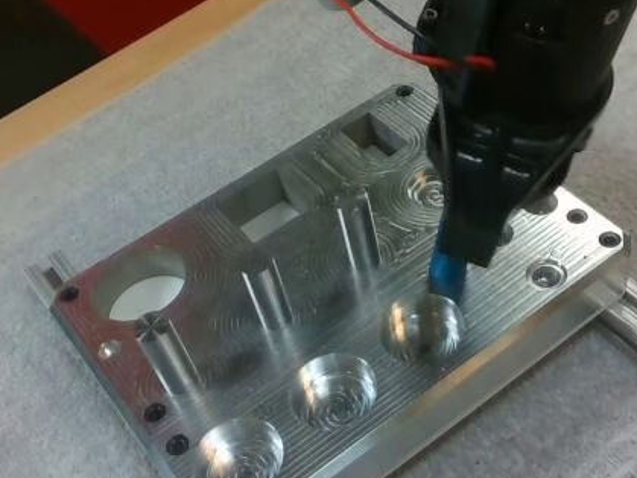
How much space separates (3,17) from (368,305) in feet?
2.224

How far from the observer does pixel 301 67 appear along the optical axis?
0.658 meters

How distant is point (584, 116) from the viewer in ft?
1.055

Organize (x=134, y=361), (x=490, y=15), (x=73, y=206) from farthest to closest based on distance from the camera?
(x=73, y=206), (x=134, y=361), (x=490, y=15)

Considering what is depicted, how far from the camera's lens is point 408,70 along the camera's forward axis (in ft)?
2.086

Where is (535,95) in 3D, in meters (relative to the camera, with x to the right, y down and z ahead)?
(0.073, -0.048, 0.312)

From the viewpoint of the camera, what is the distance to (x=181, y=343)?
0.411 meters

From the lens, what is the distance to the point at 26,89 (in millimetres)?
1026

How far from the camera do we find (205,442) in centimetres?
40.3

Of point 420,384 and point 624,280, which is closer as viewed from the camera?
point 420,384

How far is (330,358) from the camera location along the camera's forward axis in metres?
0.421

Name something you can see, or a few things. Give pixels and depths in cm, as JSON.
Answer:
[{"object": "round sockets", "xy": [335, 388], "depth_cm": 41.1}]

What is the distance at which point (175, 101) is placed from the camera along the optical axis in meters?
0.658

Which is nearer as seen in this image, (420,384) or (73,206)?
(420,384)

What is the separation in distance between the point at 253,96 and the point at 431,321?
0.276m

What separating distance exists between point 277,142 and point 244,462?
268mm

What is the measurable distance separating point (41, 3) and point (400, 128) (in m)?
0.600

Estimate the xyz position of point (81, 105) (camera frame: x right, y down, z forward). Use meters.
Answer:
(-0.167, -0.094, 0.675)
